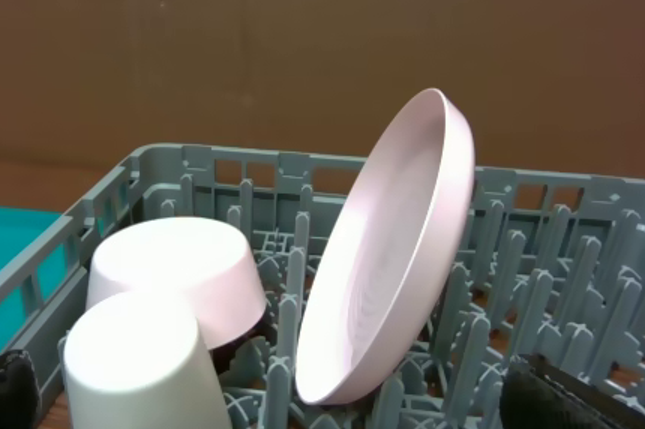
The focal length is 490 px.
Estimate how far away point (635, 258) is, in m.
0.425
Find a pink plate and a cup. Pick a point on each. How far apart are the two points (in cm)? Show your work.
Pink plate: pixel (396, 234), depth ~ 31.2 cm
Cup: pixel (143, 389), depth ~ 19.0 cm
Gap in the image plane ~ 14.1 cm
Depth gap = 31.2 - 19.0 = 12.2 cm
Straight-line distance = sqrt(gap in the image plane**2 + depth gap**2) = sqrt(14.1**2 + 12.2**2) = 18.6 cm
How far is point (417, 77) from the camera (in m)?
0.546
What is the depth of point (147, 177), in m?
0.473
